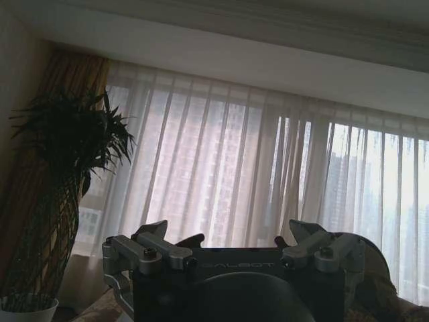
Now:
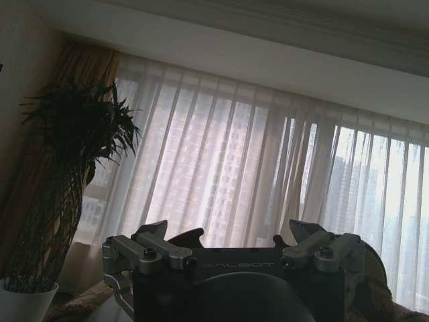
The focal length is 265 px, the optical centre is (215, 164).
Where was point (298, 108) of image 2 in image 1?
[292, 107]
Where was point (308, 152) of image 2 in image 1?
[304, 150]
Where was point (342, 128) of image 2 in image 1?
[336, 125]
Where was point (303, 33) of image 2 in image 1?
[294, 33]
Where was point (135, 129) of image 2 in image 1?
[129, 136]
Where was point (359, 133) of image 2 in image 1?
[353, 129]
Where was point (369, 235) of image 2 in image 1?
[368, 230]
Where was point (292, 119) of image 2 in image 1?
[286, 118]
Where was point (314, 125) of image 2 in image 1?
[309, 123]
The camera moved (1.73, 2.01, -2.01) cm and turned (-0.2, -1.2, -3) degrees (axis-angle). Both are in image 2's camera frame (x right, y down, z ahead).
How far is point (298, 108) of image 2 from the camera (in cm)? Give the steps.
In image 1: (292, 107)
Lens distortion: small
Without the rotation = (292, 107) rotated by (0.2, 1.2, 3) degrees = (301, 110)
Shift in x = 301 - 298 = 3 px, too small to triangulate
Depth by eye ≈ 264.6 cm
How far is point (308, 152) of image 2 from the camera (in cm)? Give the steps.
In image 1: (304, 150)
Lens distortion: small
Without the rotation = (304, 150) rotated by (0.2, 1.2, 3) degrees = (311, 154)
Shift in x = 311 - 308 = 3 px, too small to triangulate
Depth by eye ≈ 259.2 cm
